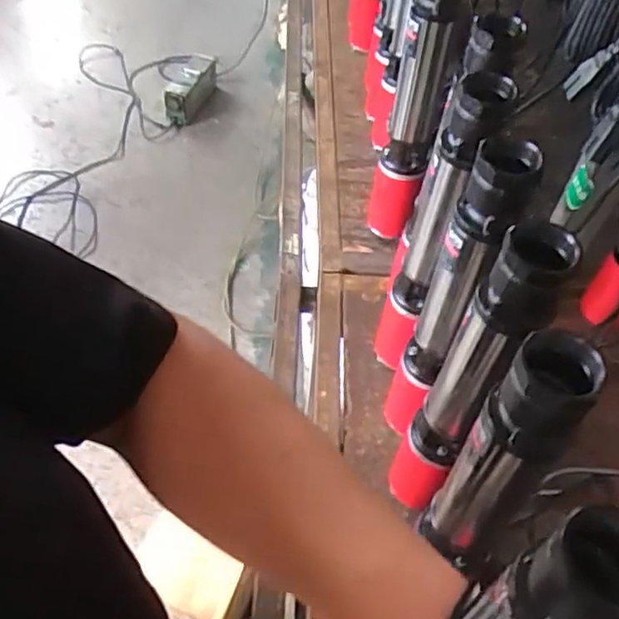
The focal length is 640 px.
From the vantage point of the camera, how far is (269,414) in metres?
0.38

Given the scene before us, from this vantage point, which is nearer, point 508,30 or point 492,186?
point 492,186

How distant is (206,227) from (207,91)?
68.0cm

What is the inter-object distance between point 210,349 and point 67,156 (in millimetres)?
2145

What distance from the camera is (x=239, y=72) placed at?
2745 mm

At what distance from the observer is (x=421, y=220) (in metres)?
0.73

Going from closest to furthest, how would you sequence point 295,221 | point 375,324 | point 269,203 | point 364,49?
point 375,324 → point 295,221 → point 364,49 → point 269,203

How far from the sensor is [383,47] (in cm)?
113.7

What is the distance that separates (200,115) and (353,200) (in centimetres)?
149.4

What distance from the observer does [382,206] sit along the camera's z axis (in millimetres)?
1037

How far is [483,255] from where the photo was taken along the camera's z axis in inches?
23.07

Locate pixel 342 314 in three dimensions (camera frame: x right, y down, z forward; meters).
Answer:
(0.050, 0.008, 0.981)

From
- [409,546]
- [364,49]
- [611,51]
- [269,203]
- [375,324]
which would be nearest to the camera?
[409,546]

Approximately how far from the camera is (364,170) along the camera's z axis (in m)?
1.15

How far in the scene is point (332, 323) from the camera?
984 mm

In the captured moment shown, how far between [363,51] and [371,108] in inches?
6.94

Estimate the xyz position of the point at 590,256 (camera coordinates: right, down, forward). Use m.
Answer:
(0.412, -0.078, 0.938)

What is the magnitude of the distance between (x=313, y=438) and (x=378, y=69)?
984mm

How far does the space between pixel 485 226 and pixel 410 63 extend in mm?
384

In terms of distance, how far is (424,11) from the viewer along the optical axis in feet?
2.57

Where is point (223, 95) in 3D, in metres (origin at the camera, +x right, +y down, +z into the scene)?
(-0.340, -0.846, 2.522)

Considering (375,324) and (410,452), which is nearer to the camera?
(410,452)

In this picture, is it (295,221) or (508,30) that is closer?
(508,30)
